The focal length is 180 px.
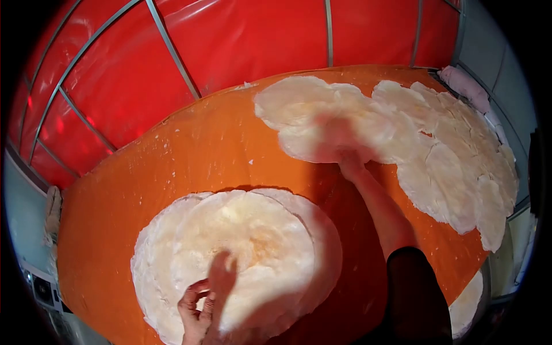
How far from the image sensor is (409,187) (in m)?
0.446

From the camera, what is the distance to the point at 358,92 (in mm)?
680

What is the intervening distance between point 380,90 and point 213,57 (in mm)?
836

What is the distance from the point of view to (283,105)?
688mm

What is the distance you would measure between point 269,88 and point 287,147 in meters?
0.369

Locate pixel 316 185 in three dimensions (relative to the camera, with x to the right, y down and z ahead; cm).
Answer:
(12.7, 3.5, 50.6)

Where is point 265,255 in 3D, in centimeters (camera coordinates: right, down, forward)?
(-1.9, 19.5, 39.3)

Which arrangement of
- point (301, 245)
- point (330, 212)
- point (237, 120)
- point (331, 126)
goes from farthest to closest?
1. point (237, 120)
2. point (331, 126)
3. point (330, 212)
4. point (301, 245)

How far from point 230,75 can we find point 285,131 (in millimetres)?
448

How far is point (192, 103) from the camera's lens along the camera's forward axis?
32.74 inches

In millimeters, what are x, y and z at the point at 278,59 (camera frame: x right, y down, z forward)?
(28, -569, 747)

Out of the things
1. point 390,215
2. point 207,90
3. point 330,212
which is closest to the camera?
point 390,215

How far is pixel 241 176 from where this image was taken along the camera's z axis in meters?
0.546

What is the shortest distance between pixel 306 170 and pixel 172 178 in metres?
0.483

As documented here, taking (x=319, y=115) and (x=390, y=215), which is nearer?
(x=390, y=215)

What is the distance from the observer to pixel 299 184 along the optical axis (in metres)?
0.515

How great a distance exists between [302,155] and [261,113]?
25.7cm

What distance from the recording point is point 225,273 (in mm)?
369

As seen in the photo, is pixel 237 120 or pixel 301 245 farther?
pixel 237 120

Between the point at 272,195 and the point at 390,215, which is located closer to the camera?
the point at 390,215

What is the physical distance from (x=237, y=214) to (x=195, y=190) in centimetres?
18.7

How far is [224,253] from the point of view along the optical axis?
39.5cm

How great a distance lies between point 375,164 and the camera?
504 mm
